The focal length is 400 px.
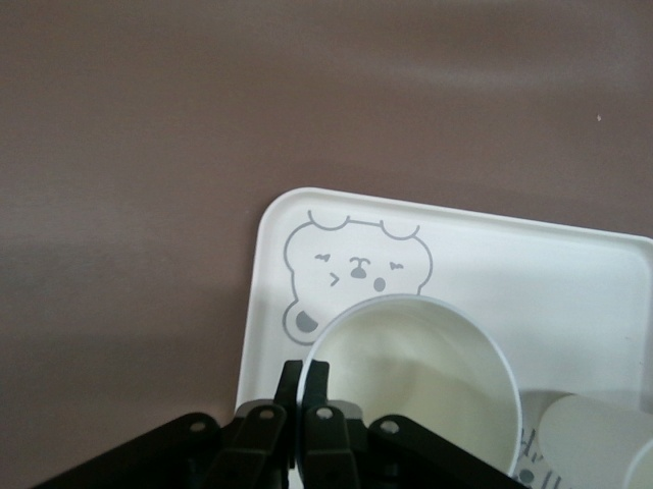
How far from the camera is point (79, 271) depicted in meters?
0.250

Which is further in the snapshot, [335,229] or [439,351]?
[335,229]

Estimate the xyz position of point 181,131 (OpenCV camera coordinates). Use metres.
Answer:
(-0.098, -0.077, 0.260)

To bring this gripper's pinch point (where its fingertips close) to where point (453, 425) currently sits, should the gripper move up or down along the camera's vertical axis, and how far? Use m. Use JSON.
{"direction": "down", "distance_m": 0.020}

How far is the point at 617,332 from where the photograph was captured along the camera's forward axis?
293 mm

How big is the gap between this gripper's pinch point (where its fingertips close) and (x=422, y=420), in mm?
73

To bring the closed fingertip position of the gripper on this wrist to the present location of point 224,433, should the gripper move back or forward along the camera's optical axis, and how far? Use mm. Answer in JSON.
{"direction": "back", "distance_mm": 49}

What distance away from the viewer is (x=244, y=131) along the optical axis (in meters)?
0.265

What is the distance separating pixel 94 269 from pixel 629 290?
37.8 cm

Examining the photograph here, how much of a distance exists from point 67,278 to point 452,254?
254 millimetres

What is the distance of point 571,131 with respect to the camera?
11.63 inches

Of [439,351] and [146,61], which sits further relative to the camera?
[146,61]

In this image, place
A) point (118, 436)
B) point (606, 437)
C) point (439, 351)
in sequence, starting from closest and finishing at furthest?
1. point (439, 351)
2. point (606, 437)
3. point (118, 436)

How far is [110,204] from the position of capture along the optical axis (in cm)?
25.3

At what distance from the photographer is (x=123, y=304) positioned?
0.252m

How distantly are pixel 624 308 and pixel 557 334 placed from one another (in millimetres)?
58

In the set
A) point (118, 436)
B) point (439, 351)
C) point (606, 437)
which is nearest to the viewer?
point (439, 351)

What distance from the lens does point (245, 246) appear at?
0.263 metres

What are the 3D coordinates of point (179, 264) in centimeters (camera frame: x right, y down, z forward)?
(-9.8, 1.0, 25.8)

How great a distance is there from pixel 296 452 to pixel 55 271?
208 mm

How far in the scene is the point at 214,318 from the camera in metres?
0.259

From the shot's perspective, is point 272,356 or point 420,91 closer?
point 272,356

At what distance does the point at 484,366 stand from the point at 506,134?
19.0 centimetres

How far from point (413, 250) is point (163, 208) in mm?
170

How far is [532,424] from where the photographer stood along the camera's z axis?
0.282 metres

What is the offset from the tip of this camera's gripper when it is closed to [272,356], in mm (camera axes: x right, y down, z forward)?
(-27, 8, 96)

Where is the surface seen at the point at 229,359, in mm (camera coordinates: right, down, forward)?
(-66, 73, 259)
